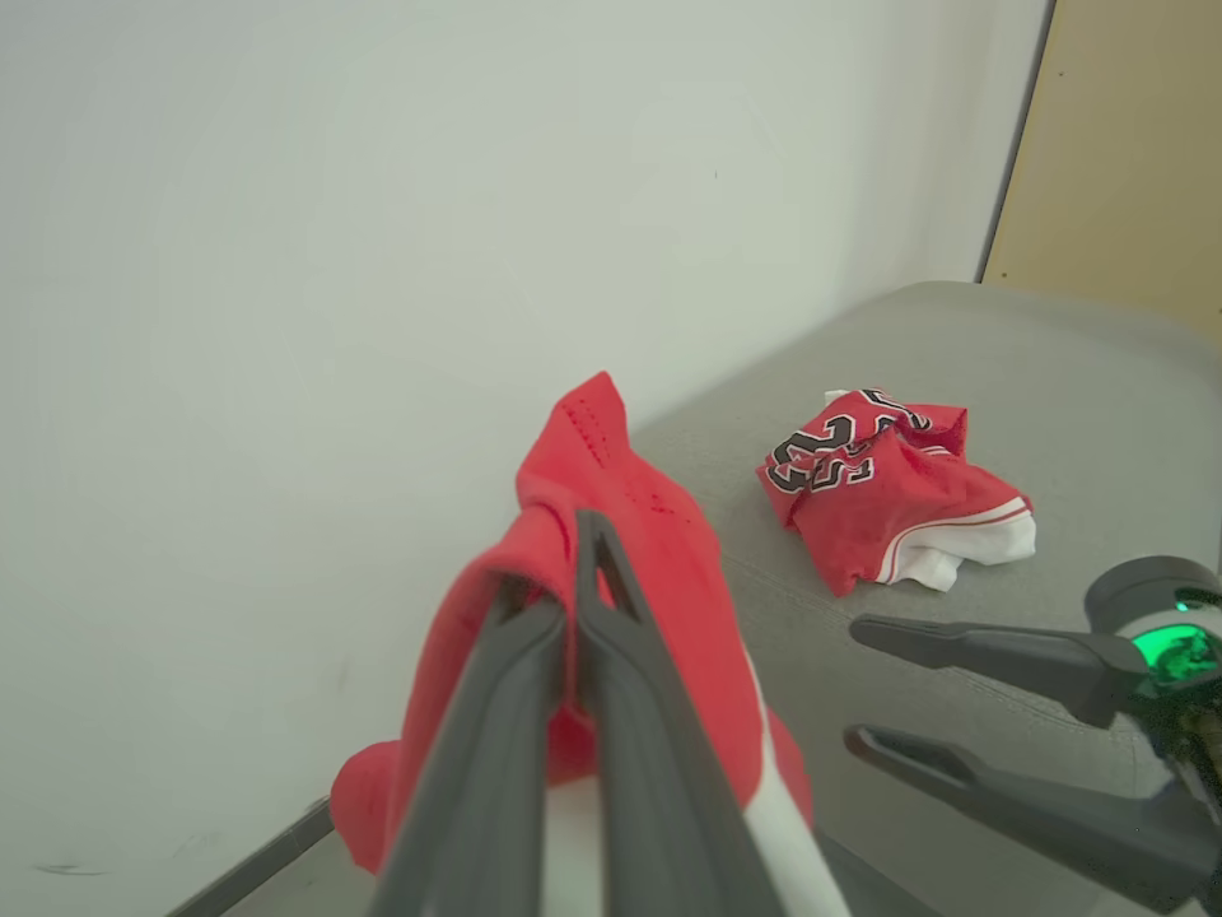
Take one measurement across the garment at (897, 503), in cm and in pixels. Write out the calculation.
True size ≈ 16.2 cm
Edge pixels: (829, 405), (953, 582)
Size in the image = √((953 - 829)² + (582 - 405)²) = 216 px
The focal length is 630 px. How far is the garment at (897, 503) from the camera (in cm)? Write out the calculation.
Distance from the camera = focal length · true size / size in the image = 630 · 16.2 / 216 = 47.2 cm
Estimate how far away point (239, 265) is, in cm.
42.4
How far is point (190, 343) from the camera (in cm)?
41.7
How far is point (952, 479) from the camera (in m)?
0.44
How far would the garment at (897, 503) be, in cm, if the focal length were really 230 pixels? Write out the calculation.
Distance from the camera = focal length · true size / size in the image = 230 · 16.2 / 216 = 17.2 cm
